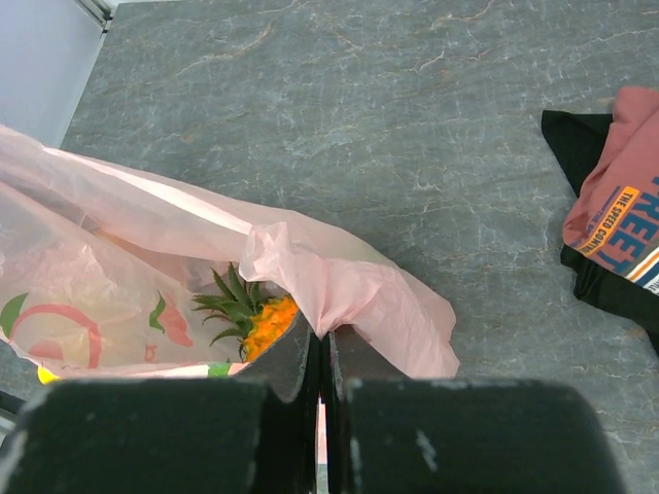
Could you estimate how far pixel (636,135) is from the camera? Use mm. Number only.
389
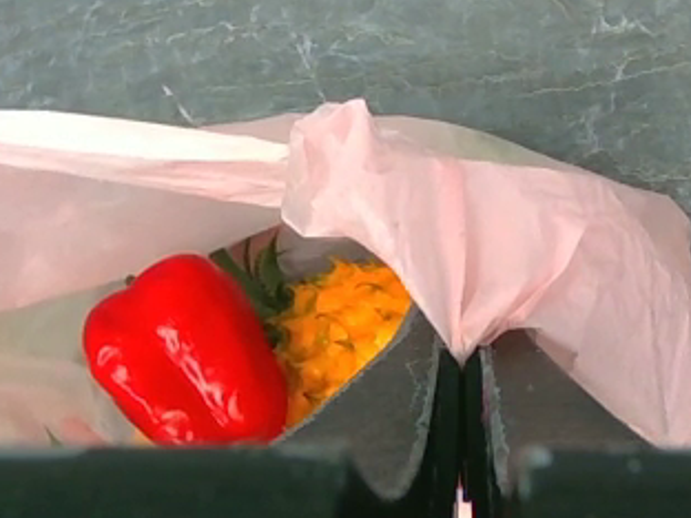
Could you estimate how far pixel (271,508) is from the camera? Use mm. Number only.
35
